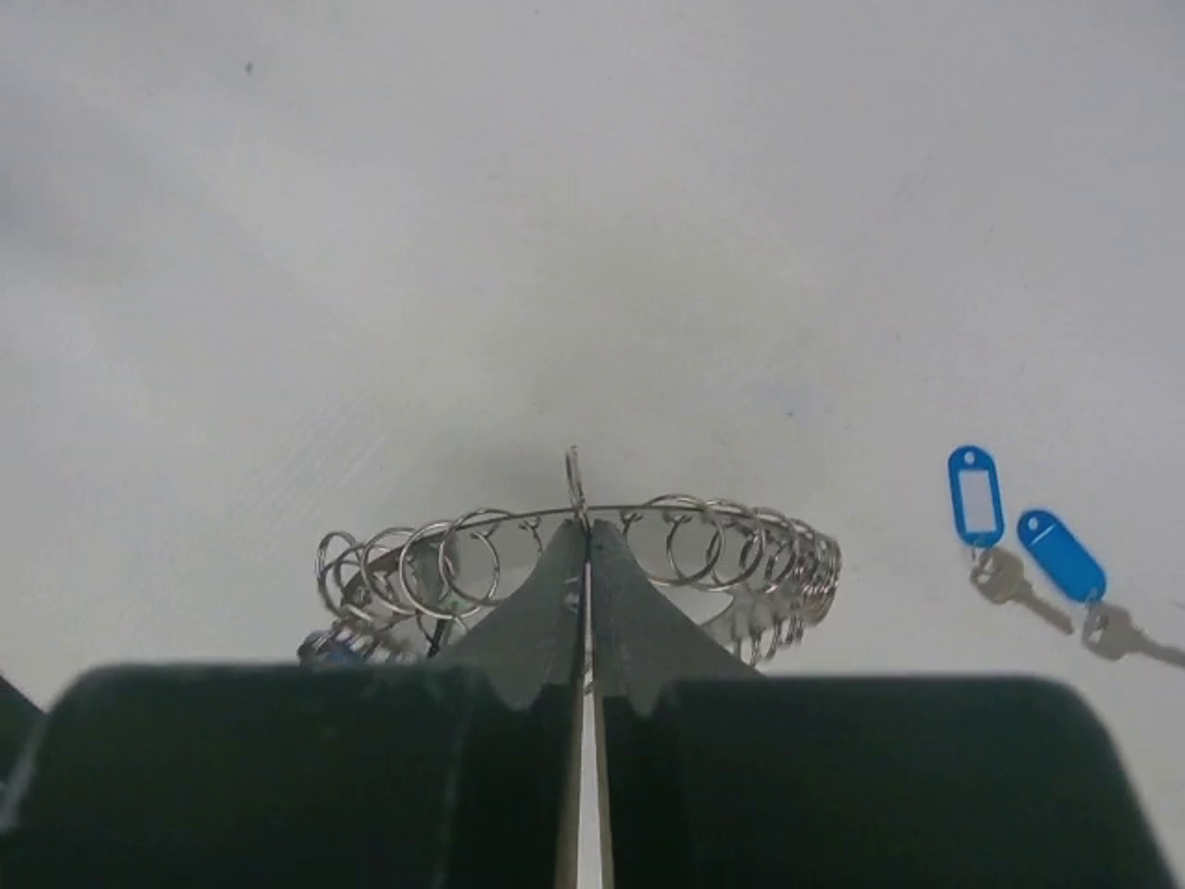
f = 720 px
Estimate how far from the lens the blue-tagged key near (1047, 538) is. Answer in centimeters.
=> 34.0 centimeters
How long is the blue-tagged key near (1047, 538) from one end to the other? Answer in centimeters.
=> 5.1 centimeters
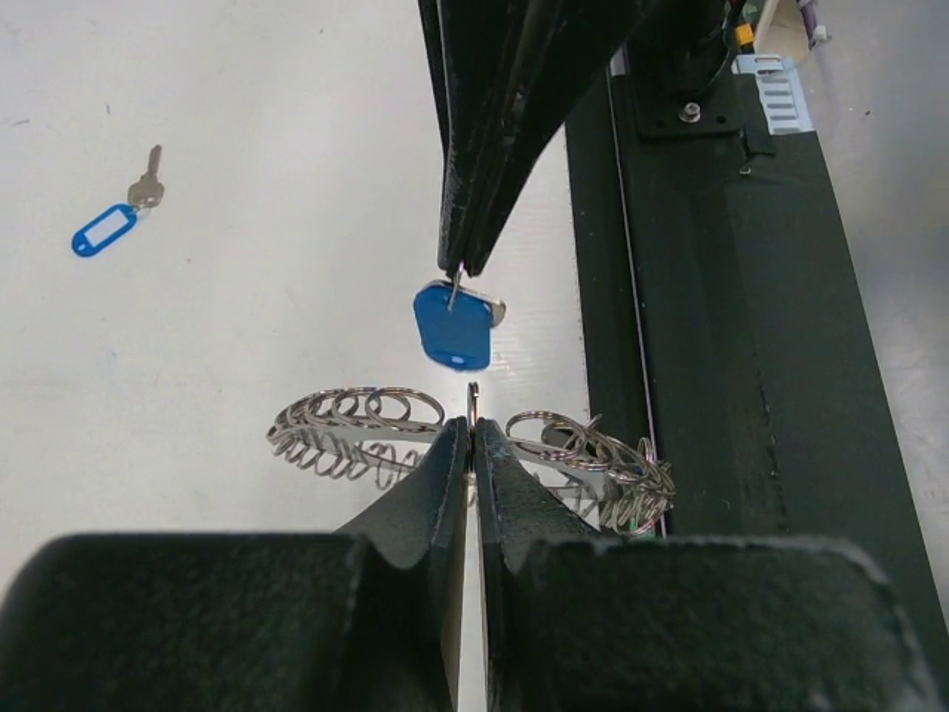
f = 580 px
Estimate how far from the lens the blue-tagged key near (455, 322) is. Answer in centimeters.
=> 16.8 centimeters
